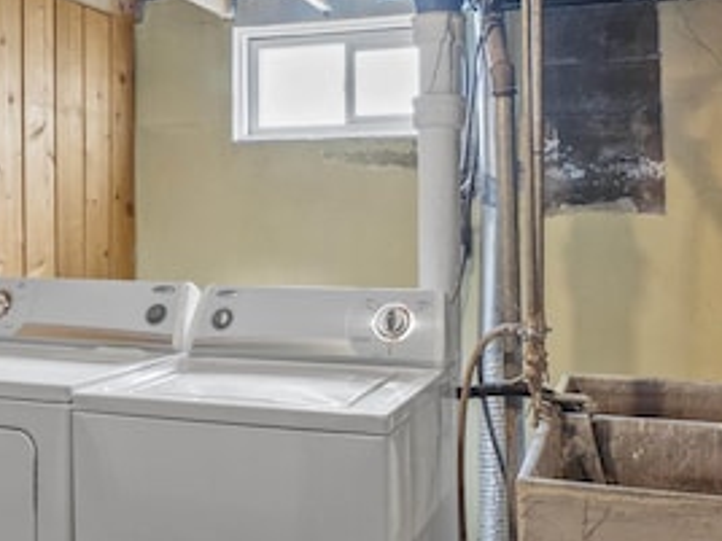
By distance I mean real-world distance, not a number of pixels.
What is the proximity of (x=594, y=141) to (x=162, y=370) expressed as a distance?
5.41 ft

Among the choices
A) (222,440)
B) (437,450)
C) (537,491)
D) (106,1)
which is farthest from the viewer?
(106,1)

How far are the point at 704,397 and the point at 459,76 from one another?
1118 mm

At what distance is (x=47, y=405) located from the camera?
1815 mm

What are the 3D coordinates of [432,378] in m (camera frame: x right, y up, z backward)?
(0.16, -0.25, -1.98)

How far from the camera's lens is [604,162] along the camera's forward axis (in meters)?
2.92

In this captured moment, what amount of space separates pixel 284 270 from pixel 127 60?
1052mm

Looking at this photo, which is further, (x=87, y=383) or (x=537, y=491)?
(x=87, y=383)

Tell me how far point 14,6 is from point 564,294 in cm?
202

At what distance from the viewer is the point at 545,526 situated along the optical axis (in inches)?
56.8

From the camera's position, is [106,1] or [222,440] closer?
[222,440]

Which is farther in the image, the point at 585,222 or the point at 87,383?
the point at 585,222

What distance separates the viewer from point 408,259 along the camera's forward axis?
317 cm

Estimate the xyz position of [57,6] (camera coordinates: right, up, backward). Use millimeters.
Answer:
(-1049, 908, -3002)

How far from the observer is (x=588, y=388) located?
2237 mm

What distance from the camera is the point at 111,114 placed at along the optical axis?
10.9 ft

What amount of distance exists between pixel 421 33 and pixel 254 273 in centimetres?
120

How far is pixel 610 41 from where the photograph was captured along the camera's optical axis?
2898 millimetres

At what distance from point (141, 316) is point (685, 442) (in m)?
1.36

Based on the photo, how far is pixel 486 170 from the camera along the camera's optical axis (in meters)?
2.86

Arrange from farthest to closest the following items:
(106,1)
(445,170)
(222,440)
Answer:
(106,1)
(445,170)
(222,440)

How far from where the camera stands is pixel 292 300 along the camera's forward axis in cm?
218

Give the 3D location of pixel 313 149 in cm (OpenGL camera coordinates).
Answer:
(-18, 45, -328)
